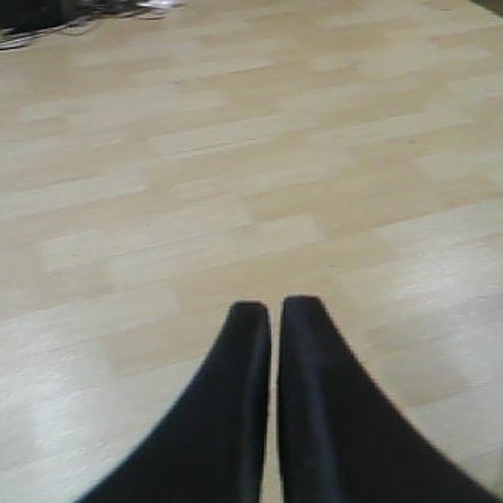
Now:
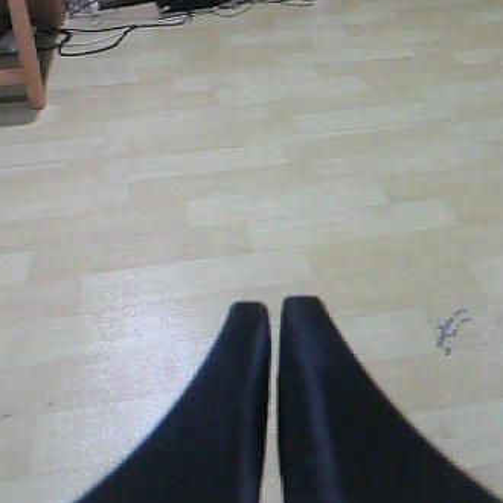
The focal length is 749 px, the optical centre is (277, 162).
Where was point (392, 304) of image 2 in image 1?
hidden
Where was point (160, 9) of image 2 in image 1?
[1, 32]
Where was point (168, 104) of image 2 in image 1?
[14, 136]
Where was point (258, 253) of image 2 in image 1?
[120, 293]
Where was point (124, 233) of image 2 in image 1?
out of view
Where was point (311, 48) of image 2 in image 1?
[166, 63]
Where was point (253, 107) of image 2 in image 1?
[108, 131]
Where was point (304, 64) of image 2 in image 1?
[159, 81]
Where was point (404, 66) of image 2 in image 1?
[262, 76]
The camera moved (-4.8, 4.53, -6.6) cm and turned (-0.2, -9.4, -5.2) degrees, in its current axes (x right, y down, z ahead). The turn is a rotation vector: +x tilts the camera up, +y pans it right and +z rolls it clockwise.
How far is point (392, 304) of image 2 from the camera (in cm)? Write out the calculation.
In image 1: hidden, so can't triangulate
Depth ≈ 146.7 cm
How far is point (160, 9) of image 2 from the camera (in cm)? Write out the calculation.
In image 1: (1, 32)
Lens distortion: small
Corrected for the turn = (1, 32) rotated by (0.2, 9.4, 5.2) degrees = (146, 17)
Disparity in x = 146 - 160 = -14 px
Pixels from centre = 146 - 277 = -131 px
Depth = (focal length · move right - pixels from centre · move ahead) / disparity = (749 · (-4.8) - (-131) · (-6.6)) / (-14) = (-3595.2 - 864.6) / (-14) = -4459.8 / (-14) = 318.6 cm
